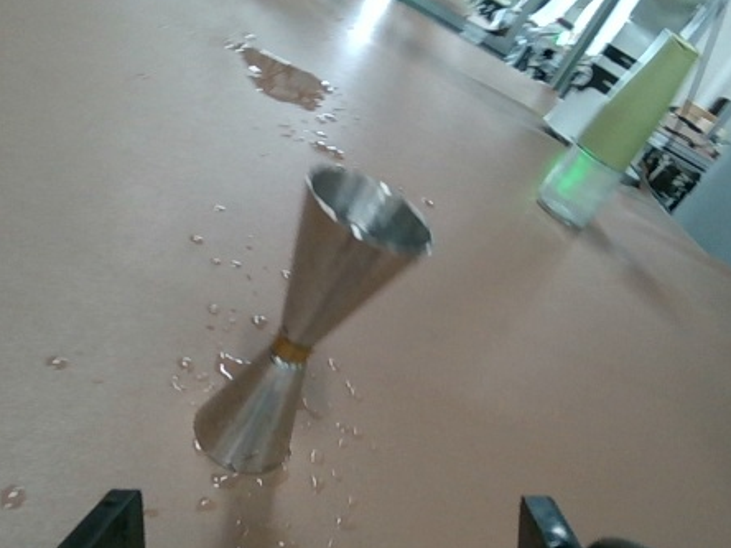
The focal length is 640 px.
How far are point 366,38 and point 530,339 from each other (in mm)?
778

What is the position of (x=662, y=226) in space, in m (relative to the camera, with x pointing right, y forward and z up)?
(0.488, 1.042, 0.078)

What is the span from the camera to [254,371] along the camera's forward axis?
248mm

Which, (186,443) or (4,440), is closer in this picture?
(4,440)

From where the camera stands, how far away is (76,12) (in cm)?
54.9

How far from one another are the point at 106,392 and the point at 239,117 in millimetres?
339

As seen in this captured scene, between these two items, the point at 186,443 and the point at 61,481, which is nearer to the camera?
the point at 61,481

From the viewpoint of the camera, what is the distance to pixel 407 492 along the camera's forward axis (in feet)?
0.93

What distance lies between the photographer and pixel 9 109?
37.6 cm

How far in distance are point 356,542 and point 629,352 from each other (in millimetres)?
376

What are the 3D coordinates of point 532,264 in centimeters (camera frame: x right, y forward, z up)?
(15.7, 60.0, 0.9)

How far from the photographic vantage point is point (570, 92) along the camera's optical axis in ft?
4.00

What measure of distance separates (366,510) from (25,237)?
0.651ft

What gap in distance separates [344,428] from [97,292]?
130 millimetres

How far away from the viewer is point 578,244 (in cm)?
73.1

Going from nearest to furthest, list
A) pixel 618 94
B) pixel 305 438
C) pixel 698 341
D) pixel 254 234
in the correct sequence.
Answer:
pixel 305 438 < pixel 254 234 < pixel 698 341 < pixel 618 94

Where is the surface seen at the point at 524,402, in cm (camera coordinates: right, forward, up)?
(9.9, 39.5, -8.0)

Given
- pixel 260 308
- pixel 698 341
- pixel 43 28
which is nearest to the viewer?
pixel 260 308

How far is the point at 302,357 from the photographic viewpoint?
0.24 metres

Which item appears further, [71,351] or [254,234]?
[254,234]

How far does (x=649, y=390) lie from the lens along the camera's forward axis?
50.0 cm

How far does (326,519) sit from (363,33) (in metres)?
1.00

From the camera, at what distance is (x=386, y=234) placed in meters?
0.21
